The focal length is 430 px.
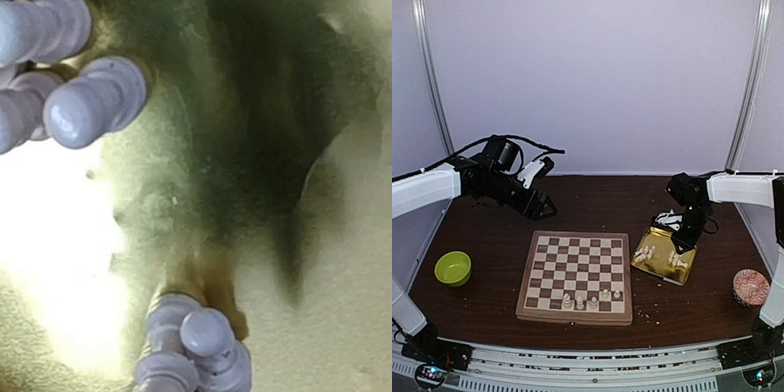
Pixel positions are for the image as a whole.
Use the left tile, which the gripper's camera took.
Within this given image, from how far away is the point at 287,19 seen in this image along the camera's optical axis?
85 millimetres

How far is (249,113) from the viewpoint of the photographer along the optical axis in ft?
0.30

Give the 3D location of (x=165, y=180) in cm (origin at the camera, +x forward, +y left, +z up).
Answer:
(9.9, 0.7, 0.3)

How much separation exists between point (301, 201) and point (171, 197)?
0.099 ft

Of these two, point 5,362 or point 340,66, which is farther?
point 5,362

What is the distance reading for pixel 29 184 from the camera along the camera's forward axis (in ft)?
0.34

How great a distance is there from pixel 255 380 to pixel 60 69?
0.10 metres

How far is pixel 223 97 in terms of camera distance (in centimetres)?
9.2

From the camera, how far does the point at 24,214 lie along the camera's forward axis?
0.346 feet

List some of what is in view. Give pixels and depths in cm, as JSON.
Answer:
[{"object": "gold tray", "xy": [387, 155], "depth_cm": 9.3}]

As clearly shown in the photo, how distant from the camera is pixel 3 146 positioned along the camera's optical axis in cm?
7.4

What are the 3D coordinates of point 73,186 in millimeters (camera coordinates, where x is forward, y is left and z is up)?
(102, 30, 2)

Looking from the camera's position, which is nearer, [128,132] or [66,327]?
[128,132]

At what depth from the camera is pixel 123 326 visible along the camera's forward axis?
115mm

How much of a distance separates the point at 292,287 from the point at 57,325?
67 mm

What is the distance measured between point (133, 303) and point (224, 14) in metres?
0.07

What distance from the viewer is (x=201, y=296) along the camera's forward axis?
109mm
